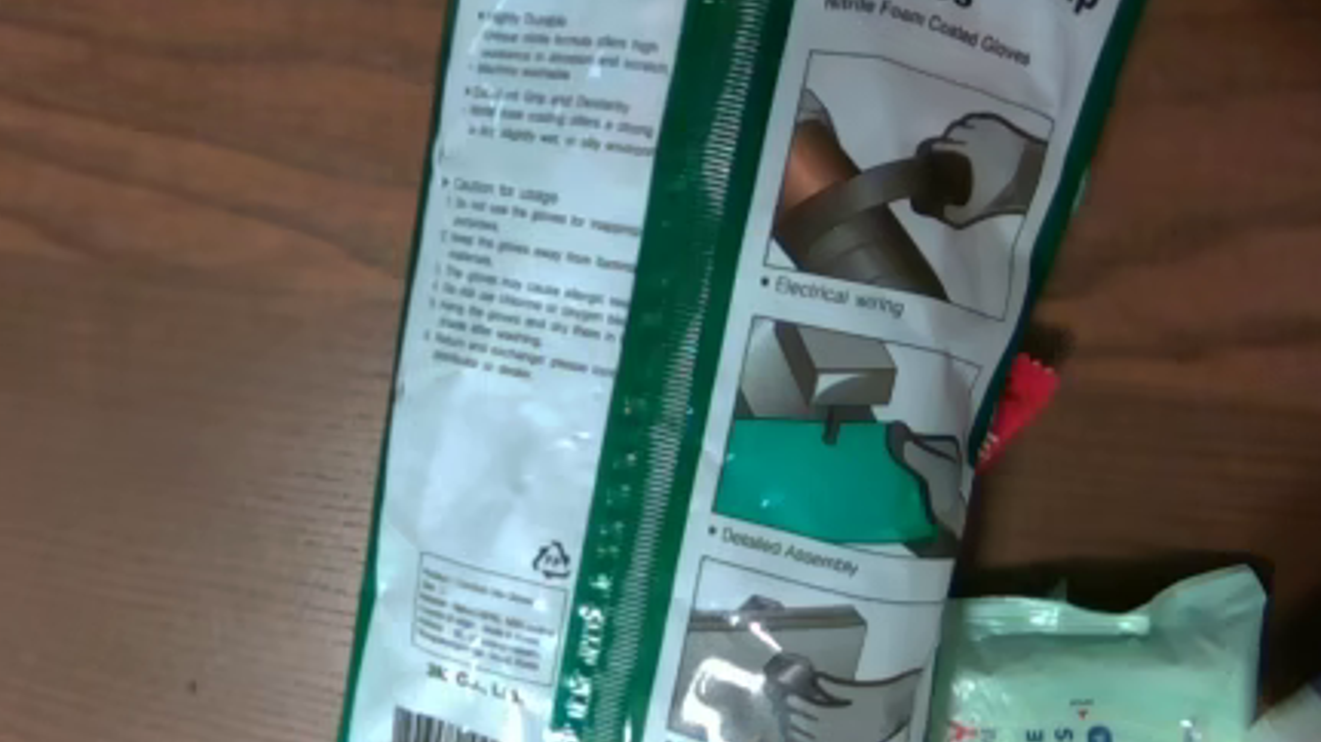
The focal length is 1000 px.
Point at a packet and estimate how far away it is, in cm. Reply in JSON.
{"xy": [767, 124], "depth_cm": 17.9}
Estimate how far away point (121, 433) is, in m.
0.273
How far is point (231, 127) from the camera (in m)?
0.241
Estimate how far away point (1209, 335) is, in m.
0.205
